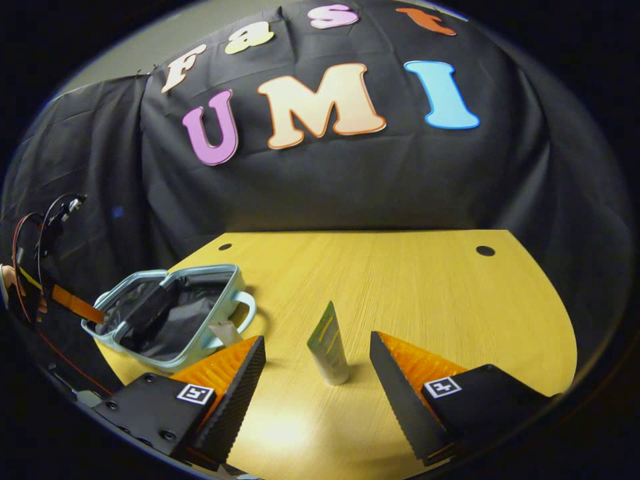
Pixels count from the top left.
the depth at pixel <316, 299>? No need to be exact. About 418 mm
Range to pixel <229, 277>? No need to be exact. About 446 mm
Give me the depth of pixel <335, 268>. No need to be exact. About 516 mm
